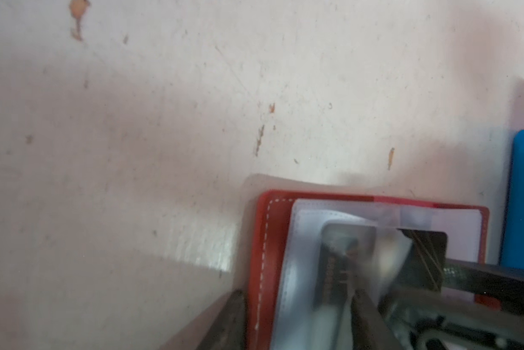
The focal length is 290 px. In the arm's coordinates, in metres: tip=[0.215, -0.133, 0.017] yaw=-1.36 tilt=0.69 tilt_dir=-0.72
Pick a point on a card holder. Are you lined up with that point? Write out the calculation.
Card holder: at (271, 249)
Going straight down, the gripper lands at: (290, 305)
Error right in the picture ≈ -0.004 m
Error up in the picture ≈ 0.018 m
Picture right, in the arm's axes = (cos(yaw), sin(yaw)) = (cos(-1.36), sin(-1.36)) = (0.209, -0.978)
Picture up, in the arm's axes = (-sin(yaw), cos(yaw)) = (0.978, 0.209)
Move = error right × picture right + error up × picture up = -0.004 × (0.209, -0.978) + 0.018 × (0.978, 0.209) = (0.017, 0.008) m
New position = tip + move = (0.215, -0.133) + (0.017, 0.008) = (0.232, -0.125) m
Distance to move = √(0.017² + 0.008²) = 0.019 m
Lined up (within 0.02 m)? 0.019 < 0.02, so yes
